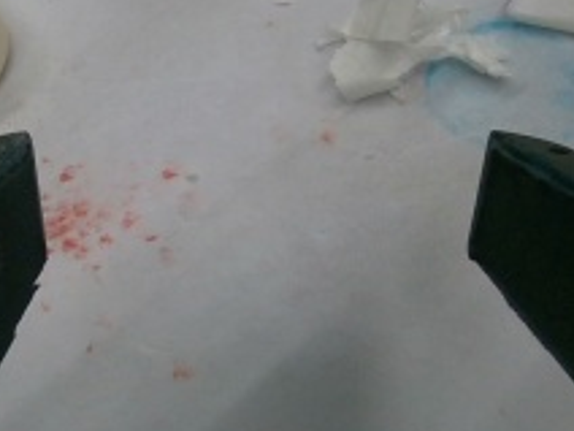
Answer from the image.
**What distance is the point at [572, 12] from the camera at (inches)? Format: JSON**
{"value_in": 6.8}

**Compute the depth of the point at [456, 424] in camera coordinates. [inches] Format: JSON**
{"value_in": 4.8}

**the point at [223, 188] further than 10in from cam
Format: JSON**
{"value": false}

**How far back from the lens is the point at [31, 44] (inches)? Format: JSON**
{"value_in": 8.1}

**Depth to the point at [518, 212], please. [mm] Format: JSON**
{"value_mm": 96}

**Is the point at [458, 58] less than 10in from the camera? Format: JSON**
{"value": true}

